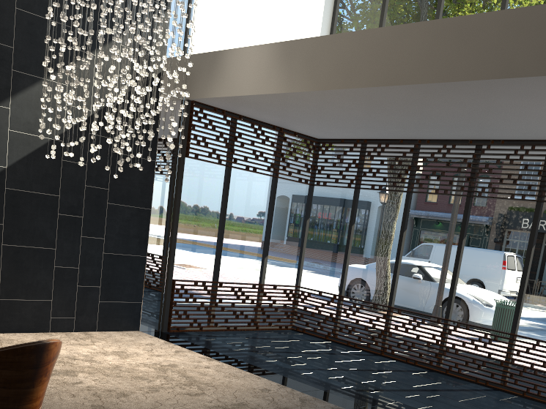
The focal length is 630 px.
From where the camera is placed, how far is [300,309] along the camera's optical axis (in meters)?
9.23

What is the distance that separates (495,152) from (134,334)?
470 cm

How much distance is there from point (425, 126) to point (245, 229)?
277 cm

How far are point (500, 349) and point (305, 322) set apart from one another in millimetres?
3033

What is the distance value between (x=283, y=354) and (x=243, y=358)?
675 millimetres

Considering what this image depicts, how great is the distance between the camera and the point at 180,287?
797cm

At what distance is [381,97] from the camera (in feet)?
20.5

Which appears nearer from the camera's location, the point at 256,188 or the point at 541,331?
the point at 541,331

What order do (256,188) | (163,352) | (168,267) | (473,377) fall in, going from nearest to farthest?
(163,352) < (473,377) < (168,267) < (256,188)

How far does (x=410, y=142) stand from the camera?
8.31m

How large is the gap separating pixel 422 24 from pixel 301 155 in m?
3.85

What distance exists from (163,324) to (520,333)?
4.28 metres

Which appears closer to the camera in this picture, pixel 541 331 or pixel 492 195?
pixel 541 331

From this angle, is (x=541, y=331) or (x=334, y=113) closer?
(x=541, y=331)

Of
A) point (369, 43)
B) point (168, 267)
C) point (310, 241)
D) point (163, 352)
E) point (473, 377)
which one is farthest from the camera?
point (310, 241)

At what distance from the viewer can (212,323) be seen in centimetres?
834

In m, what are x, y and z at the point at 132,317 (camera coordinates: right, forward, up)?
(-1.70, 7.58, -1.35)

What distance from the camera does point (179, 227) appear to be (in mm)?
7982

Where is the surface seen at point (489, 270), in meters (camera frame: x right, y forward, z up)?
(2.52, 7.26, -0.75)

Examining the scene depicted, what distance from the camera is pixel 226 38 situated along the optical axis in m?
8.36

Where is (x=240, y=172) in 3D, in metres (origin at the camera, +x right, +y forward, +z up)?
(-0.43, 8.60, 0.40)

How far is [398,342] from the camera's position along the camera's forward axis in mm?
7916

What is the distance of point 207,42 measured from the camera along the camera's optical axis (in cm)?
815
